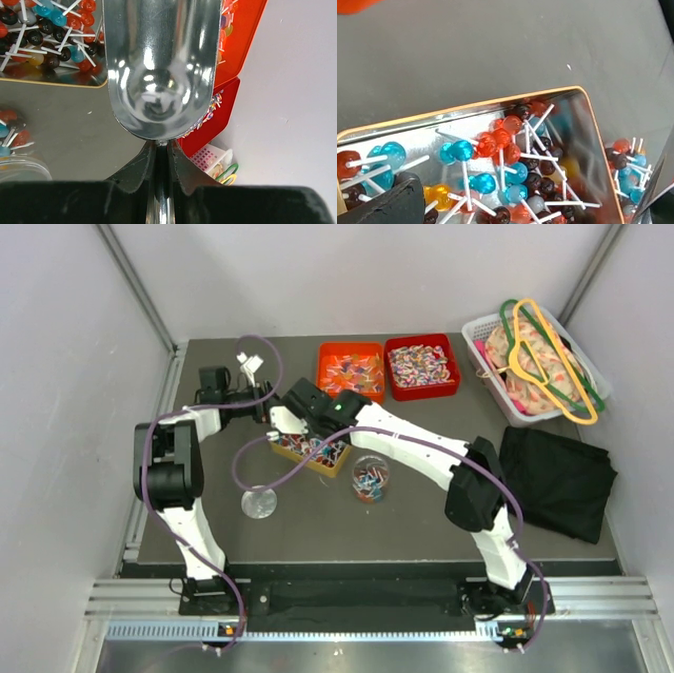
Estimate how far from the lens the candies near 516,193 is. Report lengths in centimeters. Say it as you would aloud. Twenty-seven centimetres.
